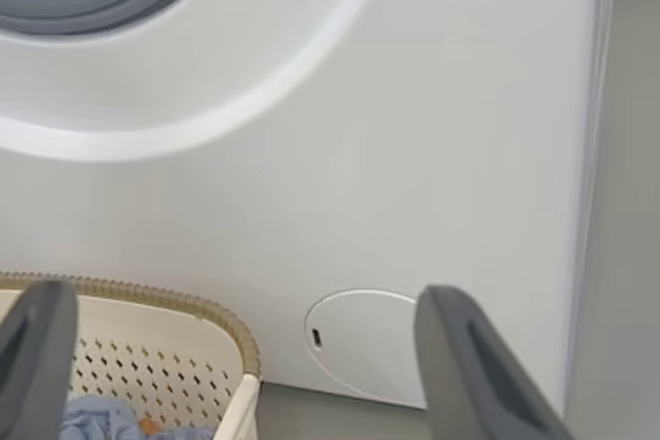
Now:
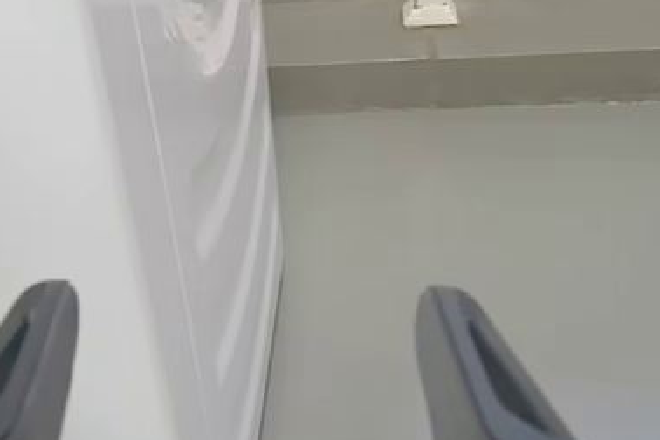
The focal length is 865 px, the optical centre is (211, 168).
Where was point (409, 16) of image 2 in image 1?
out of view
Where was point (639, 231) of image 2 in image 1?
out of view
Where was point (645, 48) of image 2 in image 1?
out of view
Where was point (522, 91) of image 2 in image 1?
out of view
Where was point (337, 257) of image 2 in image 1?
out of view
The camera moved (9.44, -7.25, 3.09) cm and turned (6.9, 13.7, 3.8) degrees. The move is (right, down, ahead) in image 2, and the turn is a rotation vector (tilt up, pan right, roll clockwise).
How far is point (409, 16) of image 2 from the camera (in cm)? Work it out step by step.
Match in image 1: out of view, so can't triangulate
Depth ~ 109.0 cm
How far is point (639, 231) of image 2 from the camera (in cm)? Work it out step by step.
Match in image 1: out of view, so can't triangulate
Depth ~ 82.0 cm
